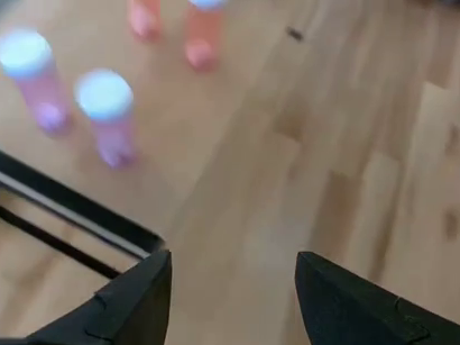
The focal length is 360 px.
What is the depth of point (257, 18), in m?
0.306
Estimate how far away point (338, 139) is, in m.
0.446
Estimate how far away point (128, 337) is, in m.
0.062
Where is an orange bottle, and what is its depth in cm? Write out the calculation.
Location: (203, 29)
Edge pixels: (187, 31), (219, 35)
Span in the image = sqrt((219 - 187)^2 + (35 - 31)^2) = 32 px
Real span: about 2.3 cm
Distance = focal length * real span / span in the image = 360 * 2.3 / 32 = 25.9 cm
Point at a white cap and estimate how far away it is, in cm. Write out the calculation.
Location: (104, 93)
Edge pixels: (82, 109), (125, 80)
Span in the image = sqrt((125 - 82)^2 + (109 - 80)^2) = 52 px
Real span: about 2.6 cm
Distance = focal length * real span / span in the image = 360 * 2.6 / 52 = 18.0 cm
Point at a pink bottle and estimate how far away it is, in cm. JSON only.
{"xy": [24, 55], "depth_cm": 18.5}
